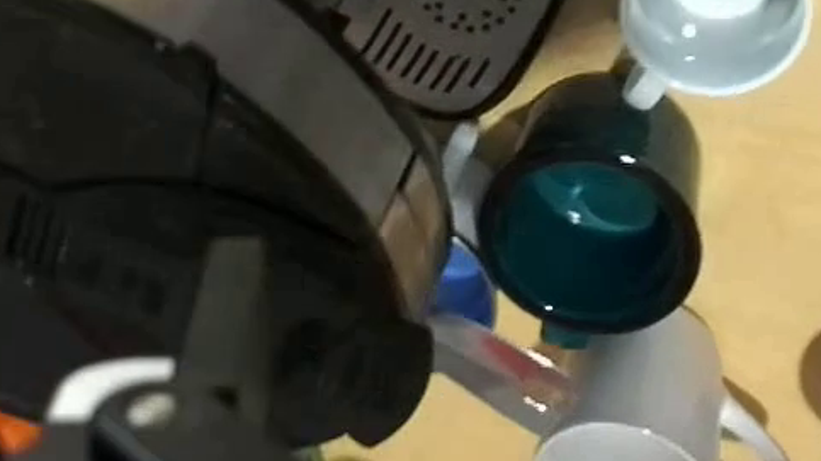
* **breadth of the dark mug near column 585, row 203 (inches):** 3.8
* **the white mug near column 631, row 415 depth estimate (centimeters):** 59.3
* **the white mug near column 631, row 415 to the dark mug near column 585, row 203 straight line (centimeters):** 10.8
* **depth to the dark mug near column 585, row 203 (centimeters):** 63.4
